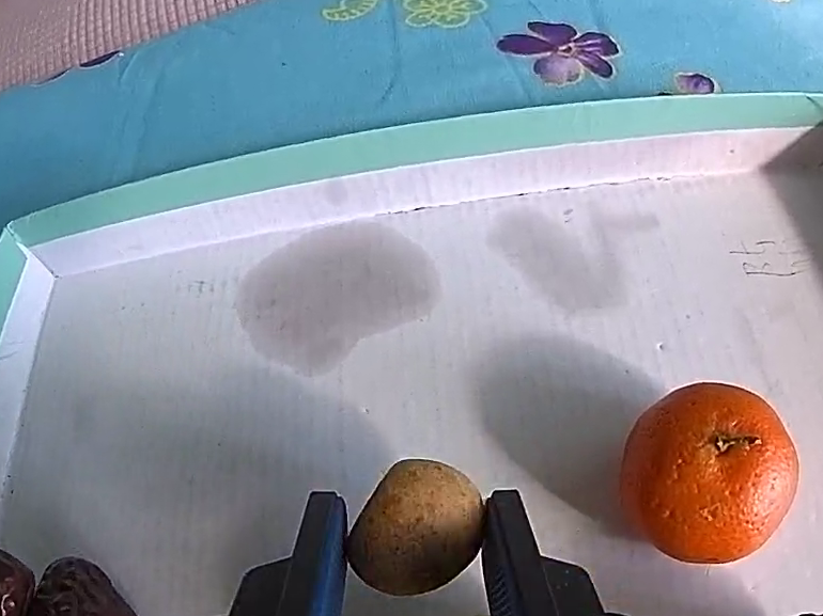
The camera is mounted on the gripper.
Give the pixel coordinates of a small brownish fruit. column 416, row 539
